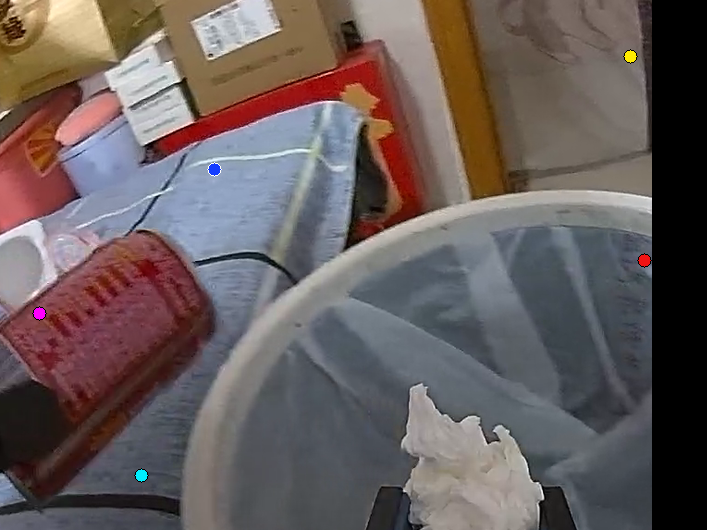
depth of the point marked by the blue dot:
47.0 cm
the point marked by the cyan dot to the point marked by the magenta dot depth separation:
6.0 cm
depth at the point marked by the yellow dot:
112.4 cm
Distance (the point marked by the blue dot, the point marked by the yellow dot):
109.0 cm
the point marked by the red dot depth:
23.5 cm
